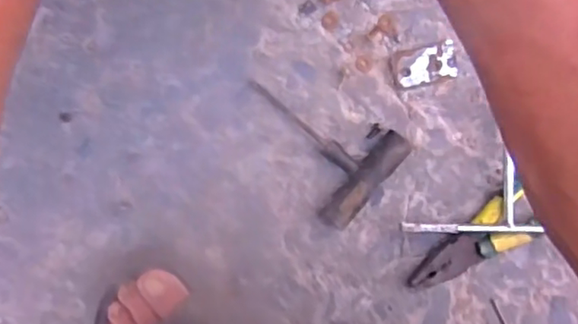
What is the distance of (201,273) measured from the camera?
1.748 feet

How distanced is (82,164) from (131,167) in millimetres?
42

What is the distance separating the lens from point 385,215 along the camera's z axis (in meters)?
0.539

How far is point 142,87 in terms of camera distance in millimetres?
517

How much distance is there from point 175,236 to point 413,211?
21.2cm

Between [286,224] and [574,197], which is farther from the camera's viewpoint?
[286,224]

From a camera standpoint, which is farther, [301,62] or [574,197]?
[301,62]

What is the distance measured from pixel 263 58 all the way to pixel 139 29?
0.355ft

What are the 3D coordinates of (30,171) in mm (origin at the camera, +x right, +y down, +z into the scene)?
(-220, 8, 511)

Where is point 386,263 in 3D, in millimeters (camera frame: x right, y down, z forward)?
(87, 91, 540)

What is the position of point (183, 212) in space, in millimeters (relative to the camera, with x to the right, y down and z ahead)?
(-93, 45, 529)

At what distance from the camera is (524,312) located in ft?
1.810

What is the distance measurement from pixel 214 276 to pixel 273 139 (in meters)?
0.132

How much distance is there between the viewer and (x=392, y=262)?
0.539 meters

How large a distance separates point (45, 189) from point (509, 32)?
1.340 ft

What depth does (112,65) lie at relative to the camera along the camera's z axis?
1.684 ft

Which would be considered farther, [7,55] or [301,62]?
[301,62]

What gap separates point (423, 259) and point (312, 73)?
0.624 feet

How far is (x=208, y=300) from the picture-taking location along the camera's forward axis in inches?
21.01

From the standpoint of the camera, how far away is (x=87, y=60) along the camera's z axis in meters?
0.513

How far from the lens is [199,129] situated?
525 mm
